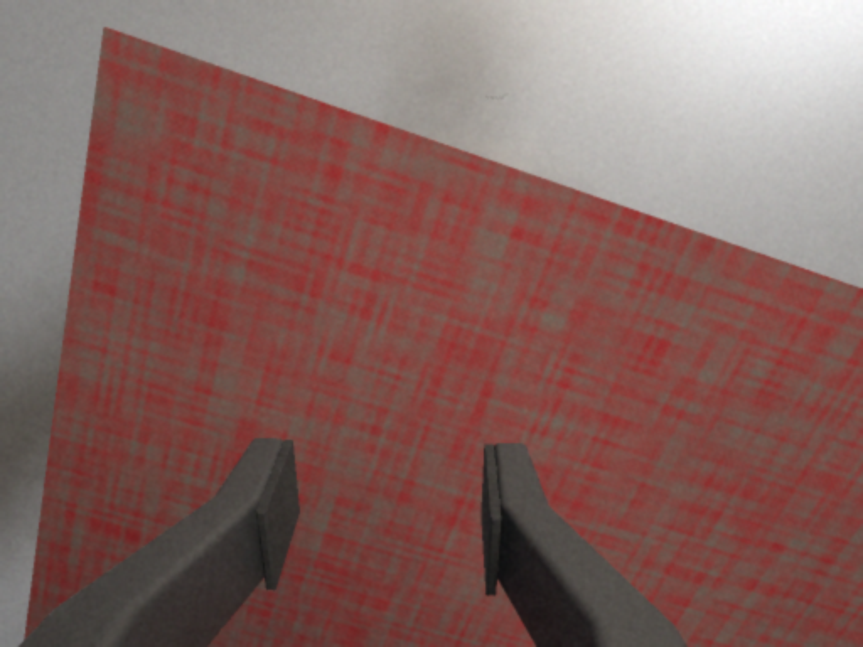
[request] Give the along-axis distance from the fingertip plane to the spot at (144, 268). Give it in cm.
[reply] For the fingertips to be even with the spot at (144, 268), the arm must advance 6.2 cm.
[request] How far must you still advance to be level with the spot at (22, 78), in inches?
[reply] The remaining forward travel before the fingers are even with the spot at (22, 78) is 2.6 in.
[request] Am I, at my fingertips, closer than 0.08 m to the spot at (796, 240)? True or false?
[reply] false
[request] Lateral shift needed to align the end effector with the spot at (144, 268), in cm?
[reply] Relative to the jaws, the side-to-side position of the spot at (144, 268) is 7.0 cm to the left.
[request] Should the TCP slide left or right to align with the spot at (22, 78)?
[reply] To line up with the spot at (22, 78), the gripper must shift left.
